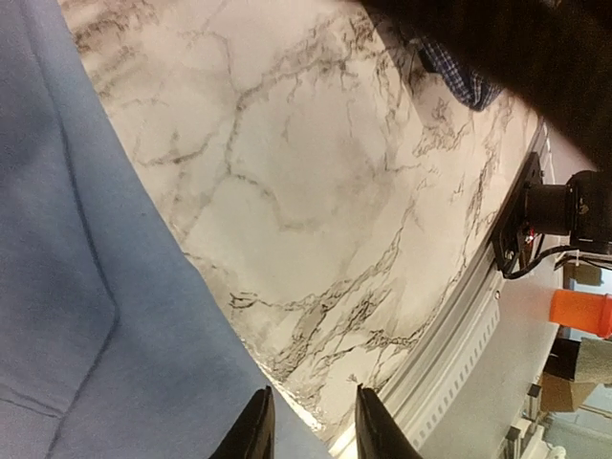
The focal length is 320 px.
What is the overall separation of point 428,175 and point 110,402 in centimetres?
23.2

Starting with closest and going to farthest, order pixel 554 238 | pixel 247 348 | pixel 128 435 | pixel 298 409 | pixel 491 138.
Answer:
pixel 128 435 → pixel 247 348 → pixel 298 409 → pixel 491 138 → pixel 554 238

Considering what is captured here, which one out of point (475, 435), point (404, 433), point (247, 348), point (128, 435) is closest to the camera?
point (128, 435)

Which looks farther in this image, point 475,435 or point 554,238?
point 554,238

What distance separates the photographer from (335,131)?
167 millimetres

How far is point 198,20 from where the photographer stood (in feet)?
0.39

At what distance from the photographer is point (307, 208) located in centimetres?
16.1

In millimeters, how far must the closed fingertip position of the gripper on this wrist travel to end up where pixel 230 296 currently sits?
66

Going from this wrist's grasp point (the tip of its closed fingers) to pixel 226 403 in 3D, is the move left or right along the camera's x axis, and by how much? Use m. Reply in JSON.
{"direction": "left", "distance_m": 0.040}

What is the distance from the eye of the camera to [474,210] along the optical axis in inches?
10.39

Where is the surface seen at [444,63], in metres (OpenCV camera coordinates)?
(0.080, -0.105, 0.166)

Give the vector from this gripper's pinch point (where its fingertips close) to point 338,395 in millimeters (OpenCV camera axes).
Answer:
(16, 47, 92)

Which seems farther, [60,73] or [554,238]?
[554,238]

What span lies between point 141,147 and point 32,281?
0.07 meters

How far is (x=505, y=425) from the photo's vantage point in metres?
0.45

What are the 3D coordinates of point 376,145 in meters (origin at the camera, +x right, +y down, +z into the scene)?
(0.038, -0.054, 0.186)

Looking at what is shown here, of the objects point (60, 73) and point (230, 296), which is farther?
point (230, 296)

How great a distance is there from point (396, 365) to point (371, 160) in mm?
145

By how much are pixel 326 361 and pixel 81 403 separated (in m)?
0.13

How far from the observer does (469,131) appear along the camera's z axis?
0.25 metres

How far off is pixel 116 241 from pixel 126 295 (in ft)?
0.07

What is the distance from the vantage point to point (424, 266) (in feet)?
0.73

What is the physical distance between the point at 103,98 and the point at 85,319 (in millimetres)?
86

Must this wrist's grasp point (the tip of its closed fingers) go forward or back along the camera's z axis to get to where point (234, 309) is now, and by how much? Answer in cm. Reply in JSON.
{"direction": "forward", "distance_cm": 4.9}

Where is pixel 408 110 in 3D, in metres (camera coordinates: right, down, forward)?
(0.066, -0.085, 0.202)

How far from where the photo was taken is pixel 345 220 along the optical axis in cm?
17.6

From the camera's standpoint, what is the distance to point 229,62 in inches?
5.12
